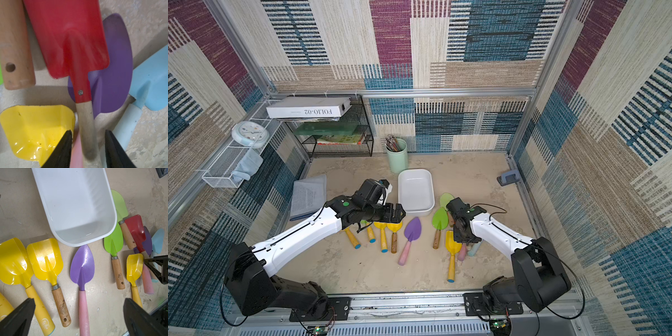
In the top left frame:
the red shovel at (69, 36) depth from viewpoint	0.091 metres
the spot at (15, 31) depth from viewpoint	0.084 metres
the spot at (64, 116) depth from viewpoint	0.109 metres
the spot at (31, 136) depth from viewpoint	0.123 metres
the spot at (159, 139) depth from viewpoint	0.154 metres
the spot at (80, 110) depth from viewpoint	0.092 metres
